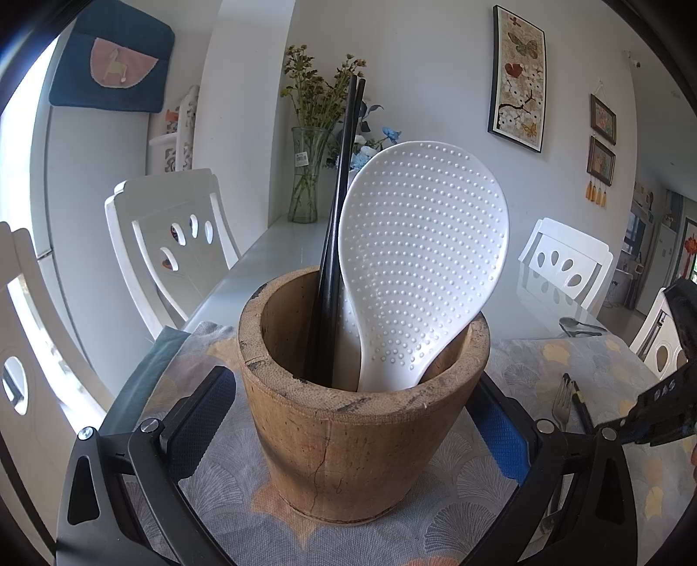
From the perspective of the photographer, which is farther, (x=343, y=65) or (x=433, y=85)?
(x=433, y=85)

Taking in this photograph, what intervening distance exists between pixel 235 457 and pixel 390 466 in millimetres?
121

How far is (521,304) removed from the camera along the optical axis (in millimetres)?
431

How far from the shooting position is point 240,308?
1.037 ft

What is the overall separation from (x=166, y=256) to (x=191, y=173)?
19.6 cm

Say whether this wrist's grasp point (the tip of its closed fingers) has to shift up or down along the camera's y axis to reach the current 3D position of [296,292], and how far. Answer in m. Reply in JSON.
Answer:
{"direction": "up", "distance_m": 0.034}

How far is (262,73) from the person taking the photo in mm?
502

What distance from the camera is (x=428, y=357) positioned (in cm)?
9.1

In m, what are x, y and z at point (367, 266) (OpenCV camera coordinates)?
(0.007, -0.009, 0.093)

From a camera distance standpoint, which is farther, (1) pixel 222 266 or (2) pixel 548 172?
(2) pixel 548 172

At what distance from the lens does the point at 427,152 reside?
8.1 centimetres

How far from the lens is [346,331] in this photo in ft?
0.345

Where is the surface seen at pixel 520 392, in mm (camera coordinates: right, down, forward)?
(175, 101, 214)

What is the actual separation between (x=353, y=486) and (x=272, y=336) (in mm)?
64

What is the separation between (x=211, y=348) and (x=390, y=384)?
193 millimetres

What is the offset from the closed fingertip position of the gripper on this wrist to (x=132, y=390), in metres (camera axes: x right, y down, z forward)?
(-0.175, 0.046, 0.026)

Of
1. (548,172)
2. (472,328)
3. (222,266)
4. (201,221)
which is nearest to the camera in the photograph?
(472,328)

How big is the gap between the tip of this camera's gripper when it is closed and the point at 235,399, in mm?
109

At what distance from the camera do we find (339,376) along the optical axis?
110 mm

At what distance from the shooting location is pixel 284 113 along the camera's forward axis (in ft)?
1.960

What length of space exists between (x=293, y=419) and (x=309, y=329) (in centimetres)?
5.8

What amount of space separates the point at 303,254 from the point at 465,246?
46.4 cm

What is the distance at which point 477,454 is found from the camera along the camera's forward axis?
0.155m

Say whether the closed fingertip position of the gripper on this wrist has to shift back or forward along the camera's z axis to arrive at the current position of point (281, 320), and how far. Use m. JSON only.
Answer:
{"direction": "back", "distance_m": 0.025}

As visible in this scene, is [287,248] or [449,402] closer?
[449,402]

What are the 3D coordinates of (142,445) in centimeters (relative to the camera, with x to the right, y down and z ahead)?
(-5.8, 4.4, 5.0)

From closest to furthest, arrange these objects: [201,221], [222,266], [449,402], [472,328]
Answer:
[449,402] < [472,328] < [201,221] < [222,266]
